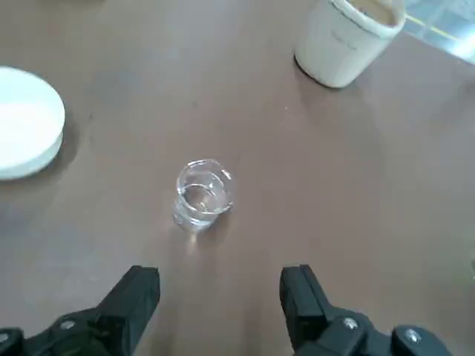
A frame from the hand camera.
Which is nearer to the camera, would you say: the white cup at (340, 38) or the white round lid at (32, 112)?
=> The white round lid.
